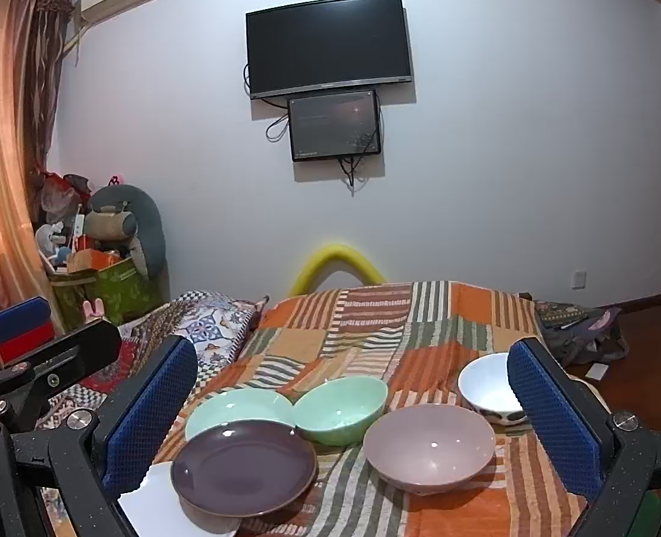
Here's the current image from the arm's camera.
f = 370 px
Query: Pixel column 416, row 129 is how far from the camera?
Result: 154 cm
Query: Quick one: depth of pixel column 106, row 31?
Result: 155 cm
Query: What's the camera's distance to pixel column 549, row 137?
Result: 147 cm
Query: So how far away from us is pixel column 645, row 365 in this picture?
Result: 123 cm
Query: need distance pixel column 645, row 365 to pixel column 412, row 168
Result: 147 cm
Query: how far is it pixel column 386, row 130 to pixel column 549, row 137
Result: 80 cm
